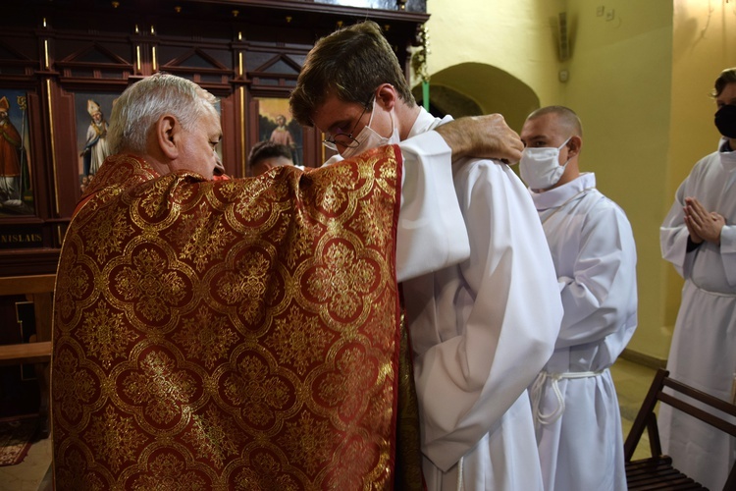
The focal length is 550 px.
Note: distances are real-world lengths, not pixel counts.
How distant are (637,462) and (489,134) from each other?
2147 millimetres

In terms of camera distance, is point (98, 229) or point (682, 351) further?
point (682, 351)

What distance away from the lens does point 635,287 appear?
8.47ft

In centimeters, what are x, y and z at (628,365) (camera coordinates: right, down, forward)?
(301, 139, 633)

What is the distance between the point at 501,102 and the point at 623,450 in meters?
6.52

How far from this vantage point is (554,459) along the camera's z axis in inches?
94.3

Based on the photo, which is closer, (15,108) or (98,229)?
(98,229)

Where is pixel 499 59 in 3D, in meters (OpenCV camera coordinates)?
(1.79, -2.54, 7.47)

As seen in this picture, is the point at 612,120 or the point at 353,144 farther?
the point at 612,120

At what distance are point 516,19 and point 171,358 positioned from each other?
24.5 ft

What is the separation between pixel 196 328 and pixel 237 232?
9.1 inches

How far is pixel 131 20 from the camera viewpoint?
537 cm

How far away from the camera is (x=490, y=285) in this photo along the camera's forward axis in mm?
1239

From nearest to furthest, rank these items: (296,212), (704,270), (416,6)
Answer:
(296,212)
(704,270)
(416,6)

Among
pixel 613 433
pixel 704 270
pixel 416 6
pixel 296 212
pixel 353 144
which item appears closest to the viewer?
pixel 296 212

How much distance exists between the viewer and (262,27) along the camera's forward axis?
5785 mm

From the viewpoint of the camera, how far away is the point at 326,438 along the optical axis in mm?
1179

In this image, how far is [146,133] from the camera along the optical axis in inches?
61.5

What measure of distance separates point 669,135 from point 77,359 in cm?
636

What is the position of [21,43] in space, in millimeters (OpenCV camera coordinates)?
(-3219, -1872, 5078)

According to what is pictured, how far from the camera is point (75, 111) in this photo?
17.2 ft

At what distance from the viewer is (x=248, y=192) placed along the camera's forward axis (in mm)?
1230

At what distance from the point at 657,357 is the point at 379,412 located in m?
5.94
